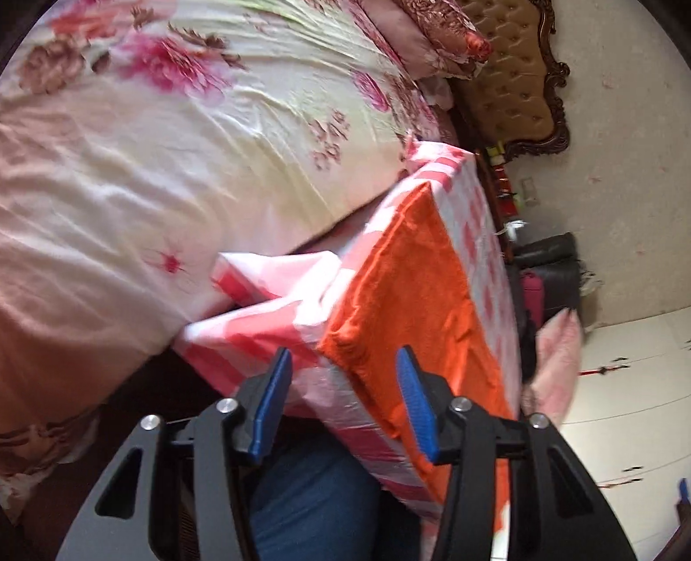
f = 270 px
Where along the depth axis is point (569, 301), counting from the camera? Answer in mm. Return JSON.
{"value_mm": 1087}

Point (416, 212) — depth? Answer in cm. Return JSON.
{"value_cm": 19.7}

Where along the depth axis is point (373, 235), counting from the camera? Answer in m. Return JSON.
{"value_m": 0.173}

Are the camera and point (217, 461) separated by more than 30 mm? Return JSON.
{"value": true}

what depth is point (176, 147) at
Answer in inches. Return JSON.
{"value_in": 7.1}

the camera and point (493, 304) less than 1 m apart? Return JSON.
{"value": true}

